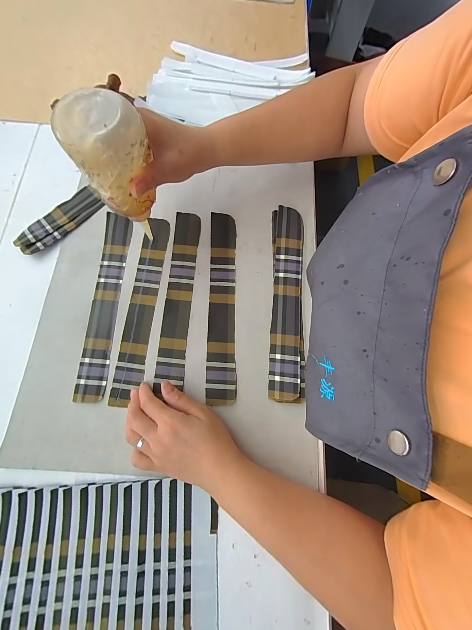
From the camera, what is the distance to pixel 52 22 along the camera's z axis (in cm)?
43.0

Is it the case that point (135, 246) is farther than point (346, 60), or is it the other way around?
point (346, 60)

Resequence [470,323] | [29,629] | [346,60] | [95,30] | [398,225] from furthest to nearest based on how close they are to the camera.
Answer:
[346,60] > [95,30] > [29,629] > [398,225] > [470,323]

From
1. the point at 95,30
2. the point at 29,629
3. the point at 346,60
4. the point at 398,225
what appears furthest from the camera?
the point at 346,60

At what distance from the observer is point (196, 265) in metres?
0.332

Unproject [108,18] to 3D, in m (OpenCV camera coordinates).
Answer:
(-0.242, -0.562, 0.444)

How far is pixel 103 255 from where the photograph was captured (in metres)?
0.335

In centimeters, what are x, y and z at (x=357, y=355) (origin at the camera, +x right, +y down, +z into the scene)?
(9.6, 3.2, 18.6)

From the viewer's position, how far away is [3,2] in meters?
0.448

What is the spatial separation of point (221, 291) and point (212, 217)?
112mm

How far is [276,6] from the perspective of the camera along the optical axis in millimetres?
457

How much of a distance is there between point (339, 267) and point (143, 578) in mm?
364

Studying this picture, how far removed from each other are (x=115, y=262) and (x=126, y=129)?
184mm

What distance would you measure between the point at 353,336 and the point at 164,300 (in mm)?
235

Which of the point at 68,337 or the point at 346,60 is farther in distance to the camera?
the point at 346,60

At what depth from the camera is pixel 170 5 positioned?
1.539ft

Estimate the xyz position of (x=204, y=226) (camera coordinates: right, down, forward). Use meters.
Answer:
(-0.047, -0.130, 0.343)

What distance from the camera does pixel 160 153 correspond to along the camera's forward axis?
23.7 cm

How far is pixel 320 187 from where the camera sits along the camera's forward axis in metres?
0.594

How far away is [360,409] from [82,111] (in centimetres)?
31.9

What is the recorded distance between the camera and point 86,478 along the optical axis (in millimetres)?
261

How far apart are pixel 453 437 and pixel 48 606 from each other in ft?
1.282

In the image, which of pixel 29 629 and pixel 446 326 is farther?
pixel 29 629
